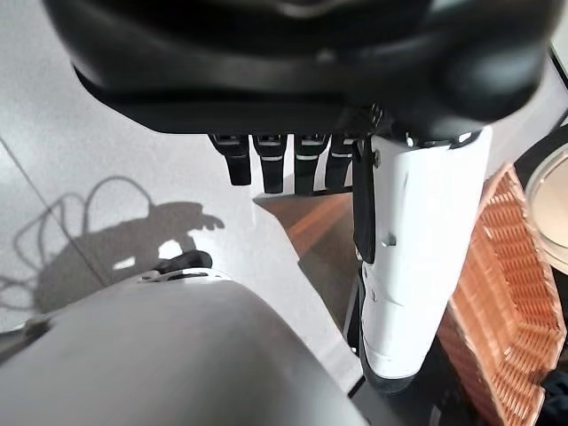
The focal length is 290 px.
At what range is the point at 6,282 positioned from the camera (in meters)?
0.495

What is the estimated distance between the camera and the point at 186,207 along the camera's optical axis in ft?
2.043

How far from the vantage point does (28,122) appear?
53.7 centimetres

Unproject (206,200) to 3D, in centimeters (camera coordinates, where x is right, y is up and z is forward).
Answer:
(-19.2, 1.9, 64.0)

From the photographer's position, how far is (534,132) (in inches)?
45.73

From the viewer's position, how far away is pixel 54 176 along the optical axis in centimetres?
54.1

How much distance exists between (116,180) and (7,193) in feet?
0.568

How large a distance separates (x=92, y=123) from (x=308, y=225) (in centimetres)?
51.1

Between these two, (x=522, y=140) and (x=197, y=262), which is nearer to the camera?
(x=197, y=262)

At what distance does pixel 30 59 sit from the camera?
55.0cm

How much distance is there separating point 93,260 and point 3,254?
0.452ft

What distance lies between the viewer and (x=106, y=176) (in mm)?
573

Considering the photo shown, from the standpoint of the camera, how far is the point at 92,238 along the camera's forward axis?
1.806 feet

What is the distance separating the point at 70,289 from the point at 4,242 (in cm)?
13.4

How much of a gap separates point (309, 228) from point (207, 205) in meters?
0.251

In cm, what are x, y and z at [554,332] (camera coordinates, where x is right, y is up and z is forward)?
(59.9, -28.4, 65.4)

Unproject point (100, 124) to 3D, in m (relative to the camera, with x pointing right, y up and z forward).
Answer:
(-0.388, 0.170, 0.582)

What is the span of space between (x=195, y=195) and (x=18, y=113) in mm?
349

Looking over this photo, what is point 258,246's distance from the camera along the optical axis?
2.196 ft

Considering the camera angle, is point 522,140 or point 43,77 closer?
point 43,77
